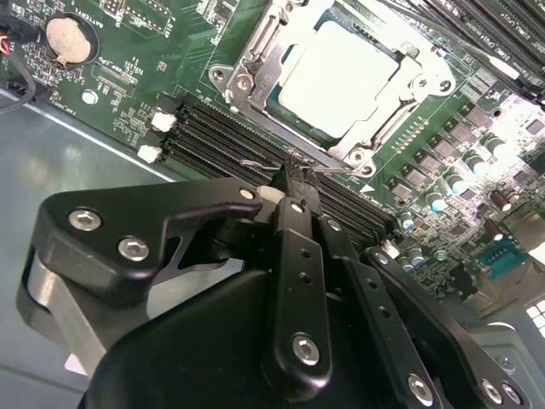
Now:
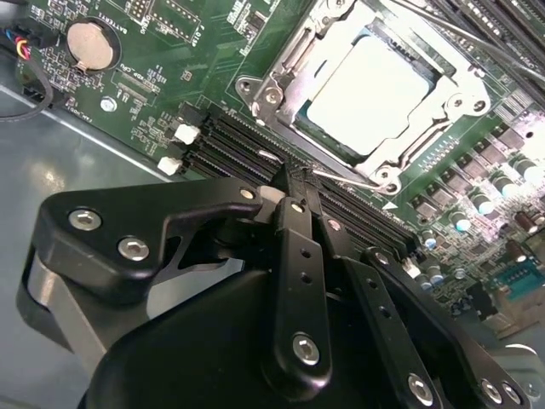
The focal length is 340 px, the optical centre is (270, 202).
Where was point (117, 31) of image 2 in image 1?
[94, 25]
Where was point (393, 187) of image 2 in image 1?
[369, 169]
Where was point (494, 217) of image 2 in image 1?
[470, 197]
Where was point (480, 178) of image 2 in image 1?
[453, 158]
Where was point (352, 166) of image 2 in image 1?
[326, 149]
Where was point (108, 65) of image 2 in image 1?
[86, 58]
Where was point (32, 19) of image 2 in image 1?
[13, 16]
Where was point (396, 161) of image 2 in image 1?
[368, 143]
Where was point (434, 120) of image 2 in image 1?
[402, 101]
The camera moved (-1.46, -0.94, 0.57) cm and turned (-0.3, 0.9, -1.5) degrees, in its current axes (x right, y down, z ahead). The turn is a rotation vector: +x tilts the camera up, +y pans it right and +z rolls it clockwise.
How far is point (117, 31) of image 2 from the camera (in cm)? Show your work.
Match in image 1: (94, 25)
Lens distortion: small
Without the rotation = (94, 25) rotated by (0.3, -0.9, 1.5) degrees = (91, 17)
Disparity in x = 91 - 117 = -26 px
Pixels from centre = 91 - 270 = -179 px
Depth = (focal length · move right - pixels from centre · move ahead) / disparity = (340 · (-1.46) - (-179) · 0.57) / (-26) = (-496.4 - (-102.03)) / (-26) = -394.37 / (-26) = 15.2 cm
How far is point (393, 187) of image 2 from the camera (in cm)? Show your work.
Match in image 1: (369, 169)
Lens distortion: small
Without the rotation = (369, 169) rotated by (0.3, -0.9, 1.5) degrees = (364, 170)
Disparity in x = 364 - 393 = -29 px
Pixels from centre = 364 - 270 = 94 px
Depth = (focal length · move right - pixels from centre · move ahead) / disparity = (340 · (-1.46) - 94 · 0.57) / (-29) = (-496.4 - 53.58) / (-29) = -549.98 / (-29) = 19.0 cm
